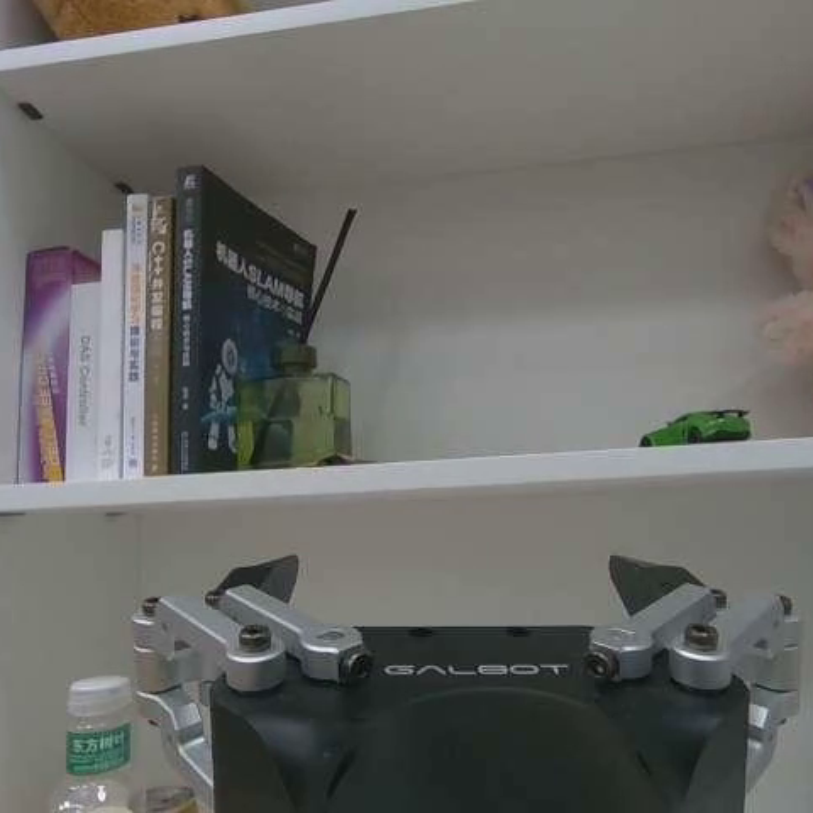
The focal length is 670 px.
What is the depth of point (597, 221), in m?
0.67
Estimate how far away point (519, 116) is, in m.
0.61
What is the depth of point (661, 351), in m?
0.65
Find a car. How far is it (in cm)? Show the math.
Position in the image: (696, 425)
Opposite edges: (653, 430), (751, 423)
Size in the image = sqrt((751 - 653)^2 + (430 - 423)^2) = 98 px
Actual size: about 6.4 cm
Depth = focal length * actual size / size in the image = 670 * 6.4 / 98 = 43.8 cm
